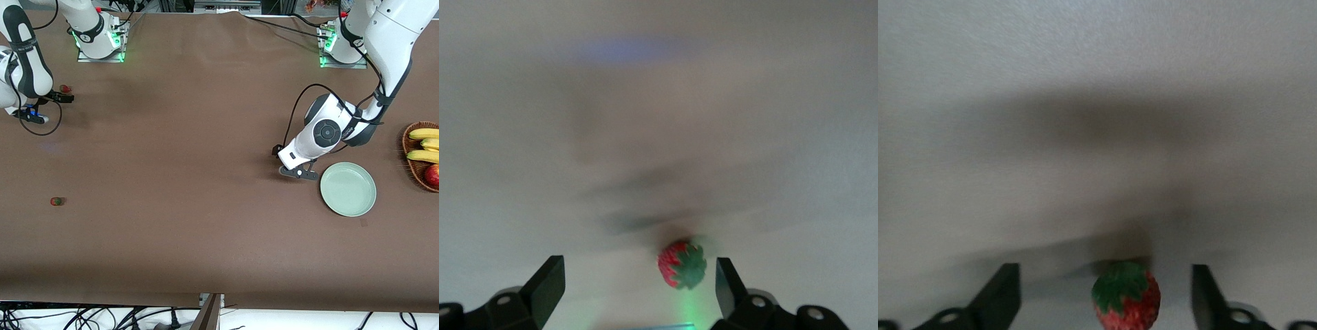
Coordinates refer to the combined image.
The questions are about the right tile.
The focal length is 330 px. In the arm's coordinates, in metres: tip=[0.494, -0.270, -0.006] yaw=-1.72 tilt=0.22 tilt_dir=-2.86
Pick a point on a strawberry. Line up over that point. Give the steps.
Strawberry: pixel (1126, 298)
Going straight down, the gripper lands at: (1105, 275)
Error right in the picture ≈ 0.008 m
Error up in the picture ≈ 0.007 m, after correcting for the viewing angle (in raw pixels, the point is below the landing spot)
Picture right, in the arm's axes = (cos(yaw), sin(yaw)) = (cos(-1.72), sin(-1.72)) = (-0.149, -0.989)
Picture up, in the arm's axes = (-sin(yaw), cos(yaw)) = (0.989, -0.149)
Move = error right × picture right + error up × picture up = 0.008 × (-0.149, -0.989) + 0.007 × (0.989, -0.149) = (0.006, -0.009) m
Goal = tip + move = (0.494, -0.270) + (0.006, -0.009) = (0.500, -0.279) m
Distance to move = √(0.006² + (-0.009)²) = 0.011 m
Lined up to begin with (within 0.02 m)? 0.011 < 0.02, so yes
